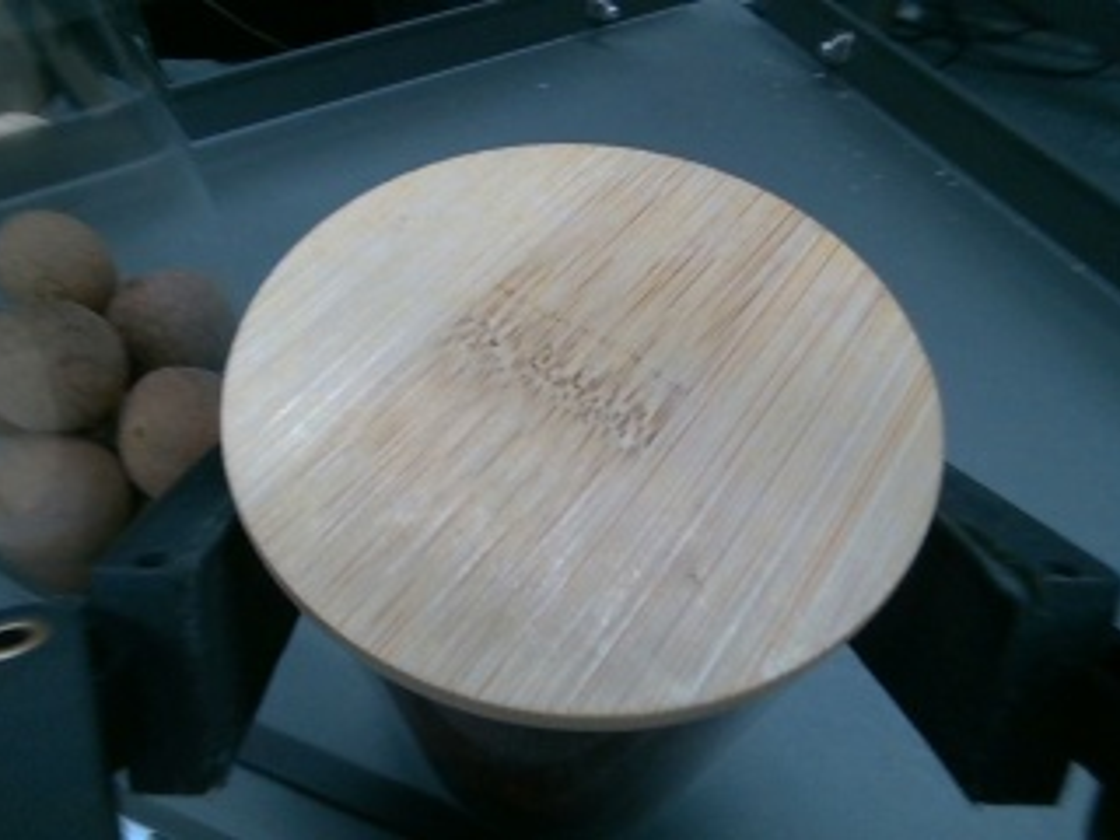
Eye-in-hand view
Give me the width of the round wooden lid at (582, 404), please.
A. 183 mm
B. 31 mm
C. 56 mm
D. 101 mm

C. 56 mm

Give me the depth of the round wooden lid at (582, 404).
A. 71 mm
B. 33 mm

A. 71 mm

